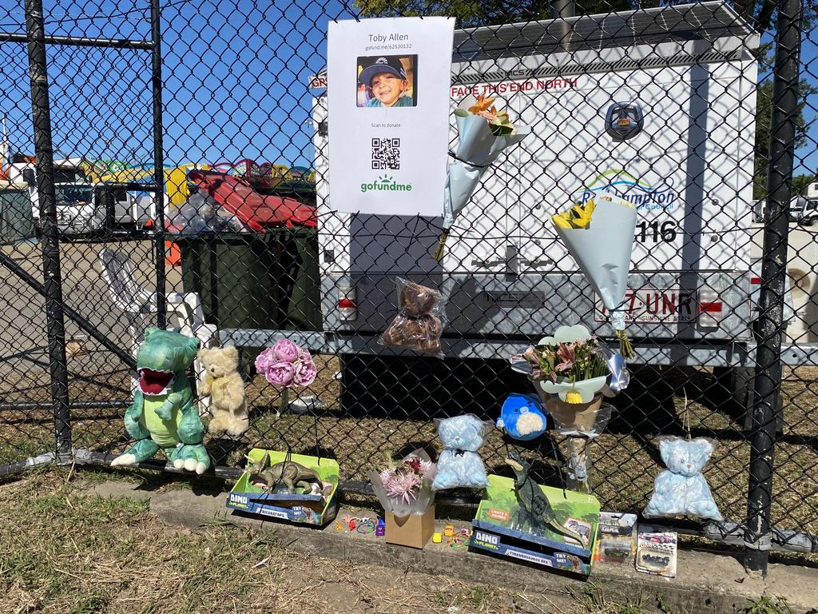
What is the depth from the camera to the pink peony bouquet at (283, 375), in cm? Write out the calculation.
Edges: (258, 355), (286, 409)
Real span across the line of sight: about 29.1 cm
Span in pixels = sqrt((286 - 258)^2 + (409 - 355)^2) = 61 px
Focal length: about 650 px
Distance from the camera = focal length * real span / span in pixels = 650 * 29.1 / 61 = 310.1 cm
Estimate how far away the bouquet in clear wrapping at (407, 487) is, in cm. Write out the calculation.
Edges: (418, 448), (418, 515)
Real span across the line of sight: about 27.7 cm
Span in pixels = 515 - 448 = 67 px
Distance from the camera = focal length * real span / span in pixels = 650 * 27.7 / 67 = 268.7 cm
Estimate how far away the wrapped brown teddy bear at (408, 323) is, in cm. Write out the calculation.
Edges: (427, 286), (411, 349)
Real span across the line of sight: about 30.8 cm
Span in pixels = sqrt((427 - 411)^2 + (349 - 286)^2) = 65 px
Distance from the camera = focal length * real span / span in pixels = 650 * 30.8 / 65 = 308.0 cm
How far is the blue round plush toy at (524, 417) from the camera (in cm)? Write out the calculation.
Edges: (495, 422), (547, 422)
Real span across the line of sight: about 20.8 cm
Span in pixels = 547 - 495 = 52 px
Distance from the camera = focal length * real span / span in pixels = 650 * 20.8 / 52 = 260.0 cm
